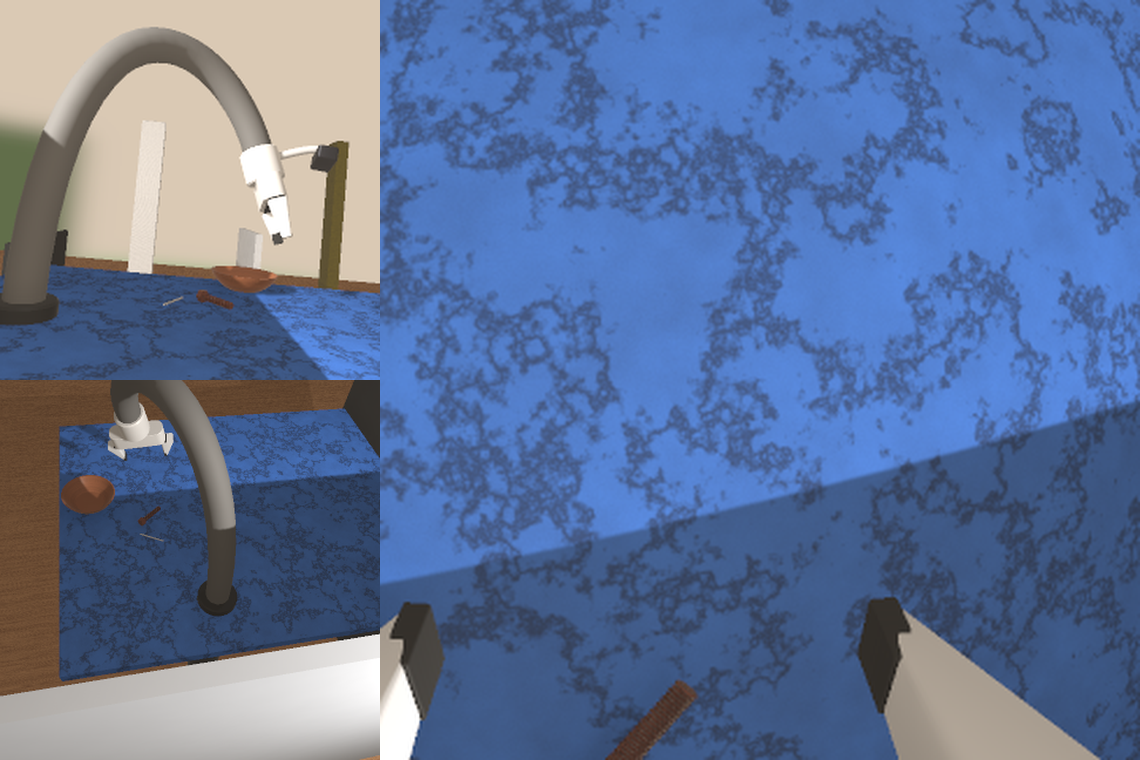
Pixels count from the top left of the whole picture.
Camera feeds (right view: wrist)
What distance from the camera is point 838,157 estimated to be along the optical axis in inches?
10.86

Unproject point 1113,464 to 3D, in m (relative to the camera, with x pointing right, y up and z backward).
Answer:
(0.204, -0.043, -0.343)

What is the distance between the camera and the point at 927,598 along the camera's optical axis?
30.1cm

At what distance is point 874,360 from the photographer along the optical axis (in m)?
0.284

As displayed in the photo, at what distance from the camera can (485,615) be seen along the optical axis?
231 millimetres

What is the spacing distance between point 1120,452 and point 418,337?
14.19 inches

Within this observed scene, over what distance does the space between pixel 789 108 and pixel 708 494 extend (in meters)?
0.165

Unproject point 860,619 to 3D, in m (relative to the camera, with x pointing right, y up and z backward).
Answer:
(0.048, -0.108, -0.288)

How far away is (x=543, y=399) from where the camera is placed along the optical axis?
23.7cm

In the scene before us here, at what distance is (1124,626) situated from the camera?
1.179 ft

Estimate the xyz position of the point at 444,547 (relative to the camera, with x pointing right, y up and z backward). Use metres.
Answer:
(-0.119, -0.062, -0.225)

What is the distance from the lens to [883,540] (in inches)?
11.41

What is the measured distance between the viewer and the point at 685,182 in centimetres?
25.3

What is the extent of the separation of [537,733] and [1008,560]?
9.53 inches

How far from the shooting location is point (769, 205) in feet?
0.871

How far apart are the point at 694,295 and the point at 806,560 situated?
121 millimetres
